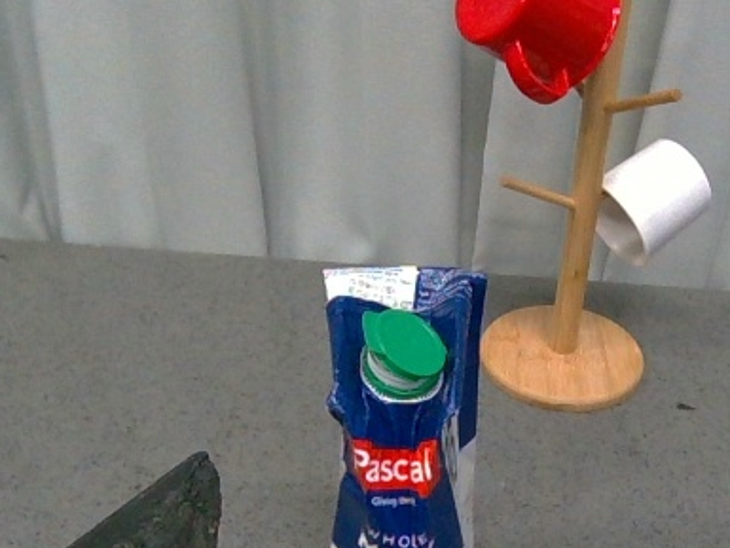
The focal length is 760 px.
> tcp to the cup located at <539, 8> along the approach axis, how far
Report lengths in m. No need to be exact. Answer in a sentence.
The gripper's remaining advance to be level with the cup located at <539, 8> is 0.36m.
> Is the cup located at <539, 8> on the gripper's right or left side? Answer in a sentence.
Measured against the claw, the cup located at <539, 8> lies right.
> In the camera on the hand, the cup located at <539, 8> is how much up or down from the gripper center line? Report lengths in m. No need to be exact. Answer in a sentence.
To line the gripper up with the cup located at <539, 8> in its own frame, it must move 0.02m up.
